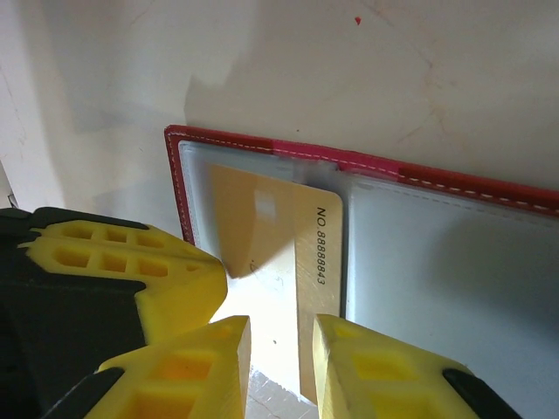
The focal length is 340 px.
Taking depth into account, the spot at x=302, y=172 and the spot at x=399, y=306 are 2 inches apart.
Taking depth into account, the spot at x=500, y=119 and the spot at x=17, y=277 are 5 inches apart.
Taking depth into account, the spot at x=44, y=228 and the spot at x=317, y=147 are 4 inches apart.
